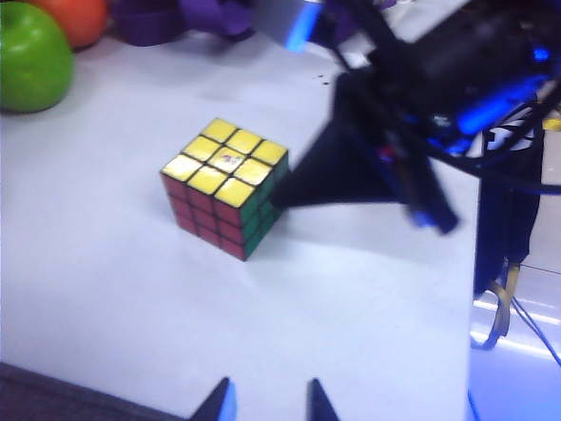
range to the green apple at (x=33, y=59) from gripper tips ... 13in
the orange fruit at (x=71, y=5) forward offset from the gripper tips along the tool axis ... 13in
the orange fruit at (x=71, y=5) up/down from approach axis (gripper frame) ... up by 2in
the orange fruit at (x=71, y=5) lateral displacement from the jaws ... left by 8in
